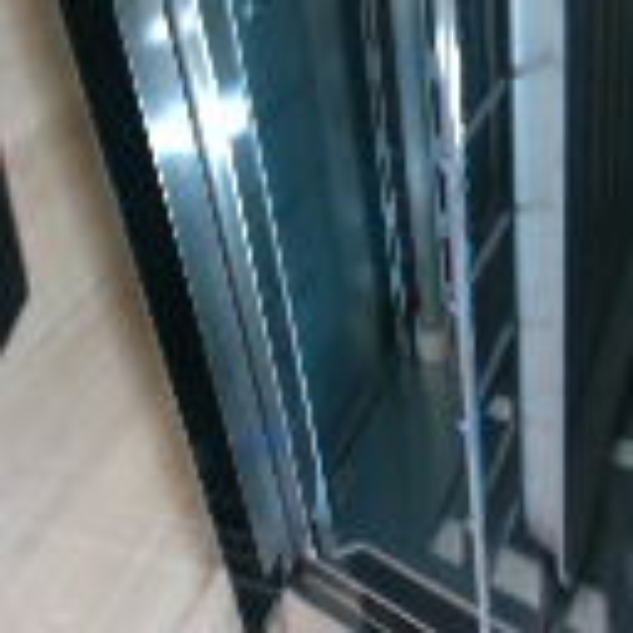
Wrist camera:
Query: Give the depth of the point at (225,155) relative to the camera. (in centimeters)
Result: 17 centimeters
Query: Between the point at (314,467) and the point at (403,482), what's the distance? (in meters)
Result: 0.04 meters
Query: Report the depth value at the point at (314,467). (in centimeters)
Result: 22 centimeters
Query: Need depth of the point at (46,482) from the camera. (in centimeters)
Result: 16 centimeters
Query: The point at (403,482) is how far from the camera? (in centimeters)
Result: 23 centimeters
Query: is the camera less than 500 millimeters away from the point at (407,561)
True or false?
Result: true
